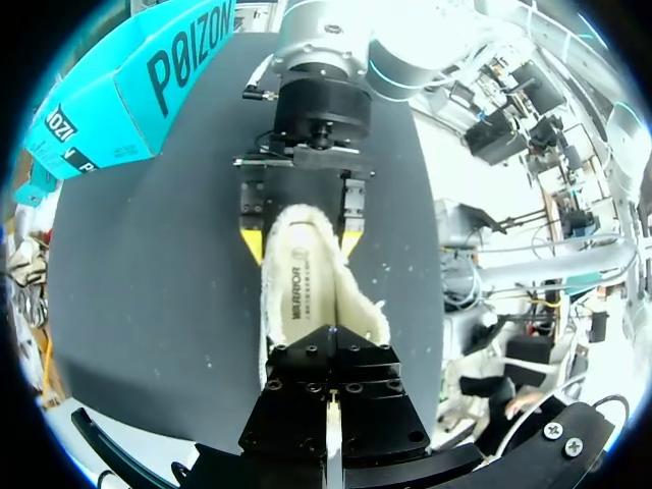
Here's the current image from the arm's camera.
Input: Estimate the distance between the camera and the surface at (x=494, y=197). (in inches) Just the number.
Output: 68.7
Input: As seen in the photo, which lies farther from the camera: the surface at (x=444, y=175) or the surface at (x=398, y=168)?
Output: surface at (x=444, y=175)
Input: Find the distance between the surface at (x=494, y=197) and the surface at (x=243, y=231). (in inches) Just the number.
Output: 96.0
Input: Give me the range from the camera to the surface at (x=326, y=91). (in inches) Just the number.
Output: 4.3
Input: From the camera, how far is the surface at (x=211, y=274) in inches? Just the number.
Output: 8.0
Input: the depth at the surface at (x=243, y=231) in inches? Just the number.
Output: 7.1
